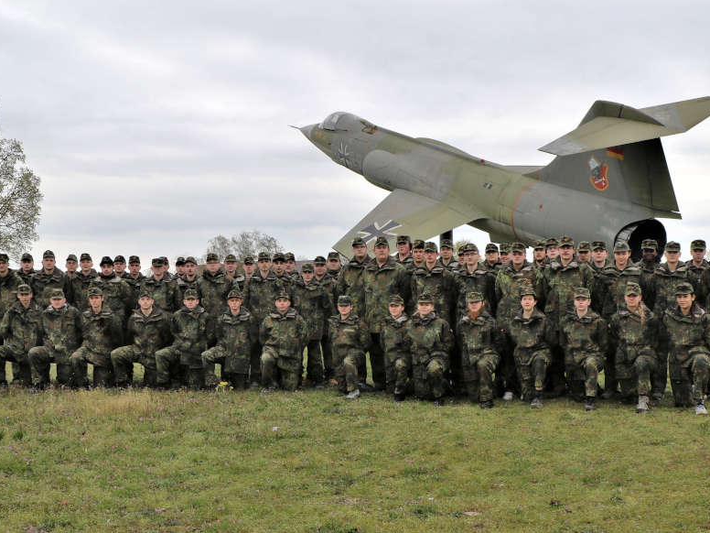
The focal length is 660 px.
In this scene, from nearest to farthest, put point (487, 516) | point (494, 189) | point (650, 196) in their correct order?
point (487, 516) → point (650, 196) → point (494, 189)

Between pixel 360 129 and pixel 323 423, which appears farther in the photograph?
pixel 360 129

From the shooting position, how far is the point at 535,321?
8.68 meters

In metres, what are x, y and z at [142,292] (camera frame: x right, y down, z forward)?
(-3.54, 0.43, 11.06)

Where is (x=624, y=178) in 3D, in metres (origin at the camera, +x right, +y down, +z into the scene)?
(5.05, -1.65, 12.11)

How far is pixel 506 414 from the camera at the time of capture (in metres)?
8.20

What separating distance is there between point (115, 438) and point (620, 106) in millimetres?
9496

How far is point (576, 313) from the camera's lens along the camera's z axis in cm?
857

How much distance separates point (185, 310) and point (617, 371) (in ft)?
20.9

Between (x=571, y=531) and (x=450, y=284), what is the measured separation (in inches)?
201

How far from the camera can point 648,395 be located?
27.8 feet

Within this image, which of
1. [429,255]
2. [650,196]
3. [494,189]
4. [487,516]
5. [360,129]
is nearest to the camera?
[487,516]

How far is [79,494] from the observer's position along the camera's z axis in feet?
20.0

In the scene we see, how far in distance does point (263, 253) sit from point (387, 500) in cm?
602

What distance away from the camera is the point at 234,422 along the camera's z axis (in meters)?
8.08

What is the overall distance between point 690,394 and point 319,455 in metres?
4.84

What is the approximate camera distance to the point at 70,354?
1049 centimetres

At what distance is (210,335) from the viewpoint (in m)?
10.4

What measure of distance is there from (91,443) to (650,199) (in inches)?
395

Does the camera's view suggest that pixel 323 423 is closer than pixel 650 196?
Yes

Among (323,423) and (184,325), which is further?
(184,325)

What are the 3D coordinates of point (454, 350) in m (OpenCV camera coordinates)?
(1.41, 1.19, 9.26)

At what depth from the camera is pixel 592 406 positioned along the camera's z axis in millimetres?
8357
